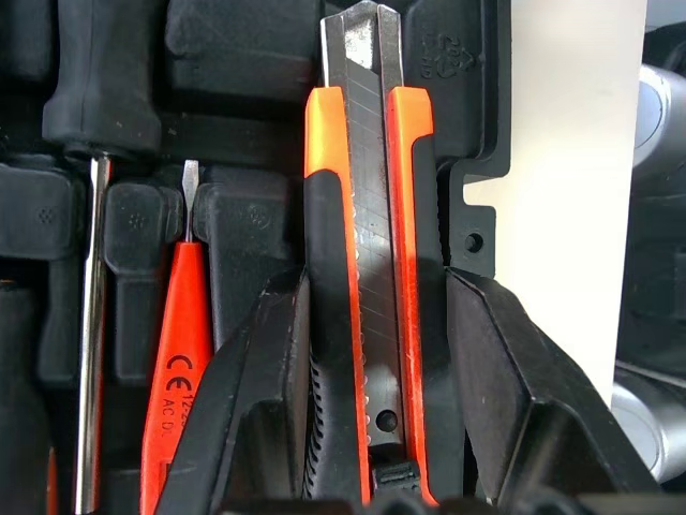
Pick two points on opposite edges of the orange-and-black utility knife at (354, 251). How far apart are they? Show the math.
Physical size: about 3.2 cm
Endpoints: (307, 252), (440, 251)
Size in the image = sqrt((440 - 307)^2 + (252 - 251)^2) = 133 px
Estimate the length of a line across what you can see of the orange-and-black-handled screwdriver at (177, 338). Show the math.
Physical size: about 1.1 cm
Endpoints: (160, 336), (211, 344)
Size in the image = sqrt((211 - 160)^2 + (344 - 336)^2) = 52 px
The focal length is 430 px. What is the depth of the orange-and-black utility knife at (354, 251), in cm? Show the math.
Depth = focal length * physical size / size in the image = 430 * 3.2 / 133 = 10.3 cm
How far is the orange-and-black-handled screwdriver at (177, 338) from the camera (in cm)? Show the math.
Depth = focal length * physical size / size in the image = 430 * 1.1 / 52 = 9.1 cm
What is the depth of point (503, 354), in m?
0.068
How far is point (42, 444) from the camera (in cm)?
8.9
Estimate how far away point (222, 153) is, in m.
0.099
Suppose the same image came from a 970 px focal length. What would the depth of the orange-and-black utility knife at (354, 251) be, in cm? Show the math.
Depth = focal length * physical size / size in the image = 970 * 3.2 / 133 = 23.3 cm
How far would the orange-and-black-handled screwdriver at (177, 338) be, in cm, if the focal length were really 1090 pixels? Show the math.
Depth = focal length * physical size / size in the image = 1090 * 1.1 / 52 = 23.1 cm
